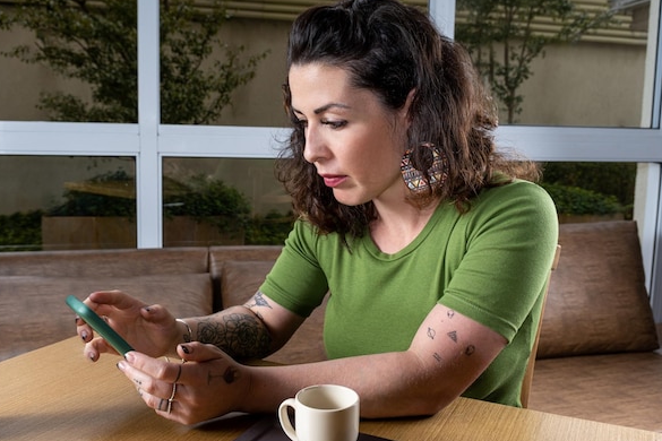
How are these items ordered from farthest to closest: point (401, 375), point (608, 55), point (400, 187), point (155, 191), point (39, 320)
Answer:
1. point (608, 55)
2. point (155, 191)
3. point (39, 320)
4. point (400, 187)
5. point (401, 375)

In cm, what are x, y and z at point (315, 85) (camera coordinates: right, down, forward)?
(-3, -23, 120)

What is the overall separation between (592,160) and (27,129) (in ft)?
6.90

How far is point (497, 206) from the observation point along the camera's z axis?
1.18 m

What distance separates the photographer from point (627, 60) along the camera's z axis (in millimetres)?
2924

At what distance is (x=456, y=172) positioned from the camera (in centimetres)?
124

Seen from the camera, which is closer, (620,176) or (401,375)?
(401,375)

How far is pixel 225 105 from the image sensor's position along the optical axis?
2.55 m

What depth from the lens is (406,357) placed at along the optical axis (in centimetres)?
104

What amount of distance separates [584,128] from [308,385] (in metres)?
2.18

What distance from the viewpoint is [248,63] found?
8.46 ft

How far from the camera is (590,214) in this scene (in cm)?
301

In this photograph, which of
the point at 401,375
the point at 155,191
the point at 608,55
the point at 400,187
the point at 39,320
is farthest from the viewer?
the point at 608,55

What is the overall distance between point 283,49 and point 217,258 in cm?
83

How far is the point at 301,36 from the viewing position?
1.24 m

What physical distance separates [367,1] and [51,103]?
5.01ft

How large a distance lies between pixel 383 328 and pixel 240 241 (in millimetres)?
1420

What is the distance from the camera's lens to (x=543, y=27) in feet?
9.39

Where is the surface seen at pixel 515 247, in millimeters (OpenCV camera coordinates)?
(288, 42, 1106)

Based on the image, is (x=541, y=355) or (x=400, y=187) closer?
(x=400, y=187)

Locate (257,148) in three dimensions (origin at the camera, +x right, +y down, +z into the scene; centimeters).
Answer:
(-26, -26, 253)

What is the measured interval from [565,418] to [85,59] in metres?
2.04

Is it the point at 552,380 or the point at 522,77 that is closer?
the point at 552,380
